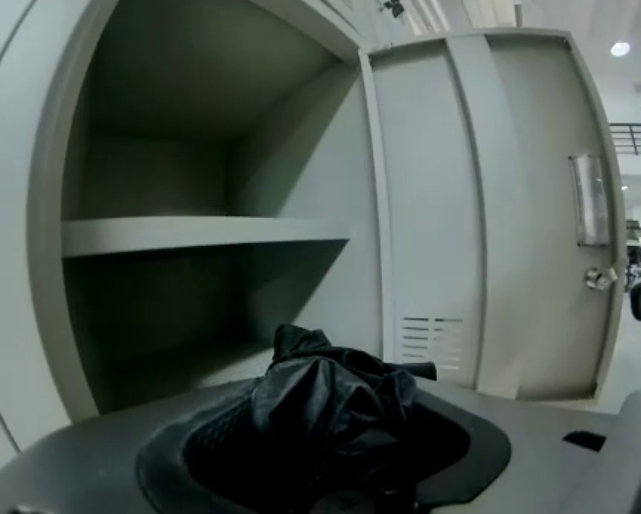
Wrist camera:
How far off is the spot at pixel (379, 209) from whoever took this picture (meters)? approximately 0.223 m
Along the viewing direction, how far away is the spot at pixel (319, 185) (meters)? approximately 0.301 m
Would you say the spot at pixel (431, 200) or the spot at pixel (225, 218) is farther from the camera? the spot at pixel (431, 200)
